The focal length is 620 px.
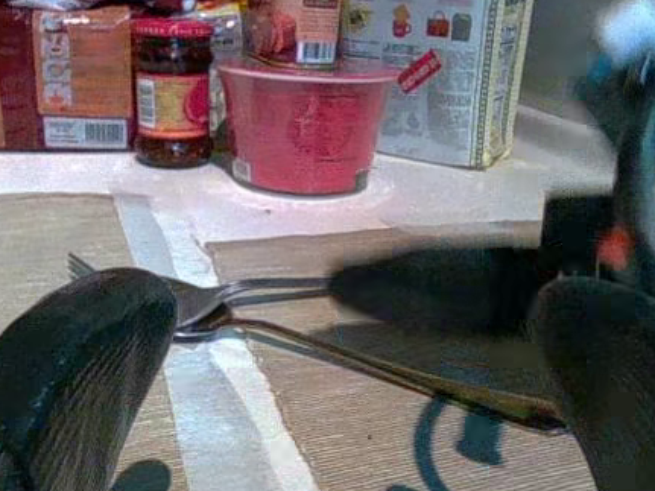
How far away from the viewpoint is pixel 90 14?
447mm

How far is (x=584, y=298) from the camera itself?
92 mm

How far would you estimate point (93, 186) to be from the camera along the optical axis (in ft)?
1.35

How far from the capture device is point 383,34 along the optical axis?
0.49 meters

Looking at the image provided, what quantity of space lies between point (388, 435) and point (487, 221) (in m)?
0.23

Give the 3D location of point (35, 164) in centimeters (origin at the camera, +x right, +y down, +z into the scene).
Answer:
(-21.8, -6.0, 45.0)

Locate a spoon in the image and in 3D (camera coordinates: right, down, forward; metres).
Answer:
[417, 376], at (0.033, 0.049, 0.232)

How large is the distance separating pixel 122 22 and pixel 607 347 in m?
0.45

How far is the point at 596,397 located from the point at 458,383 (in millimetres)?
147

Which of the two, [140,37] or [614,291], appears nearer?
[614,291]

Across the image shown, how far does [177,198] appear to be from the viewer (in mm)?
402

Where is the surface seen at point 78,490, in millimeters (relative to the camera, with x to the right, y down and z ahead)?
(-29, 28, 69)

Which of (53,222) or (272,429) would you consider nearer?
(272,429)

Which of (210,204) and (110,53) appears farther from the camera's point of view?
(110,53)

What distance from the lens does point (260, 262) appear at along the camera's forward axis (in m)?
0.32

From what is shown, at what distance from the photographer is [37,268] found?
28.9cm

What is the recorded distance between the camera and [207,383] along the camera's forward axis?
0.22 meters
